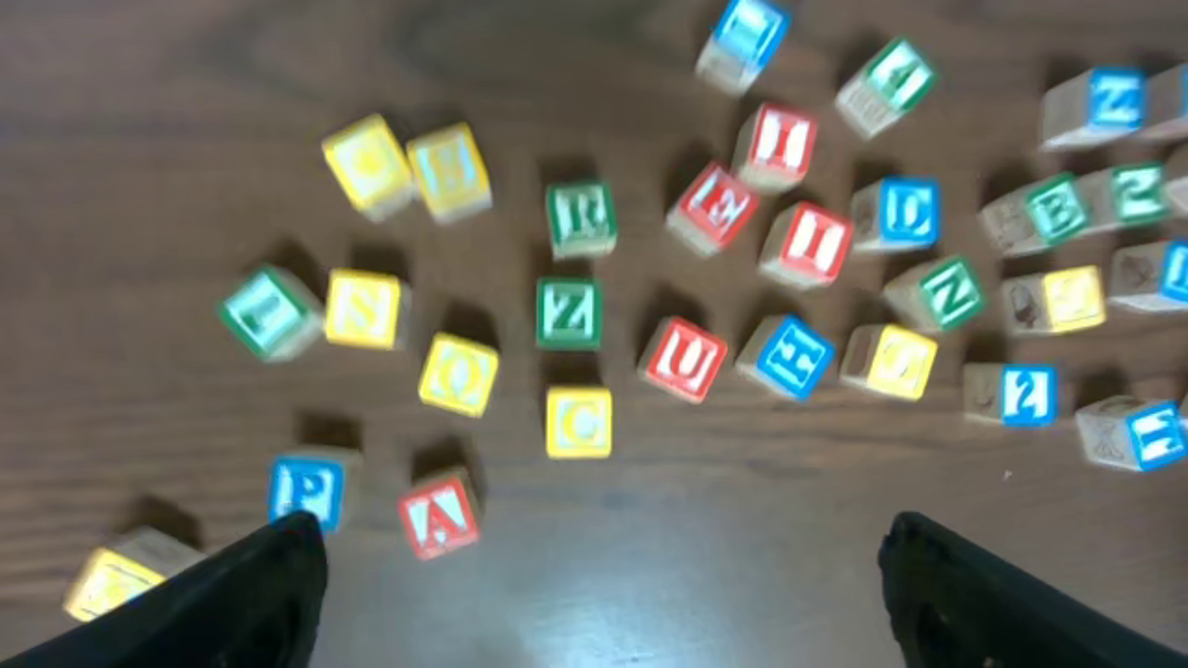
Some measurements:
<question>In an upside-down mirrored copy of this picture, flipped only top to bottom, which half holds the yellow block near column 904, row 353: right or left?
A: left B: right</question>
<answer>B</answer>
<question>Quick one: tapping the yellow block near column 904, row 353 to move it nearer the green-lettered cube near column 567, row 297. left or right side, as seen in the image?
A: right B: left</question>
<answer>A</answer>
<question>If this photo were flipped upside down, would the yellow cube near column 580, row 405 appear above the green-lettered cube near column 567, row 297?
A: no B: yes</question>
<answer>B</answer>
